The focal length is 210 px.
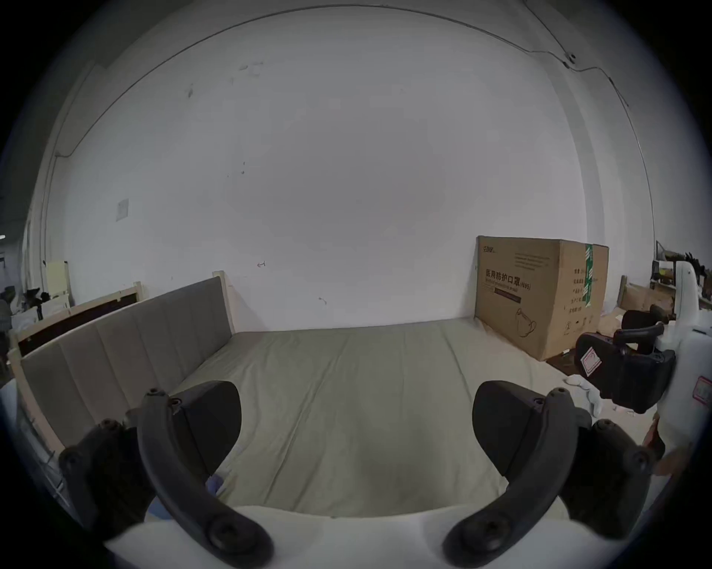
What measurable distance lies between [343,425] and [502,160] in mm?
1586

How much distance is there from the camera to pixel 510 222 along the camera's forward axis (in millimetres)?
1057

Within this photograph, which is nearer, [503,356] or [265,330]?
[503,356]

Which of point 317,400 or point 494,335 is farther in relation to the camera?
point 494,335

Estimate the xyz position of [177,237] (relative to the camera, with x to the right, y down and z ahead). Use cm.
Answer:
(-117.4, -31.5, 103.6)

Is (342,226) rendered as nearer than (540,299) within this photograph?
No

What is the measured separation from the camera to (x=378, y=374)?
2.343ft

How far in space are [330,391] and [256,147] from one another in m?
1.27

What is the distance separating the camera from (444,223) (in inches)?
42.03

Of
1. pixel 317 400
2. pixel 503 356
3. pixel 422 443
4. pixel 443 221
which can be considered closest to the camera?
pixel 422 443

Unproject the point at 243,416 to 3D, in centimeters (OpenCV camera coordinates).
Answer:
(-33.5, 39.0, 48.9)

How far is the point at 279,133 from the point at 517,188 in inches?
58.68

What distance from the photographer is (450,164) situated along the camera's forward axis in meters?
0.99

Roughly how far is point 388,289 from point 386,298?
48 millimetres

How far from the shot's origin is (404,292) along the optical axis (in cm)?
114.3

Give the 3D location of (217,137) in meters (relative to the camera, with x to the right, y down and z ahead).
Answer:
(-0.871, -0.929, 0.911)

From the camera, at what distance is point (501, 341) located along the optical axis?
32.66 inches

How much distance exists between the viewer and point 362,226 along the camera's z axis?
1065 mm

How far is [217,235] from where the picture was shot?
1.05m

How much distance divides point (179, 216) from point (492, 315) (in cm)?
199.8

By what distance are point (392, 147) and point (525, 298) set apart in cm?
100.2

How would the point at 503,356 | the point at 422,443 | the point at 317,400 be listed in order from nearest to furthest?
the point at 422,443 → the point at 317,400 → the point at 503,356

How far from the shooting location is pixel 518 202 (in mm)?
1024
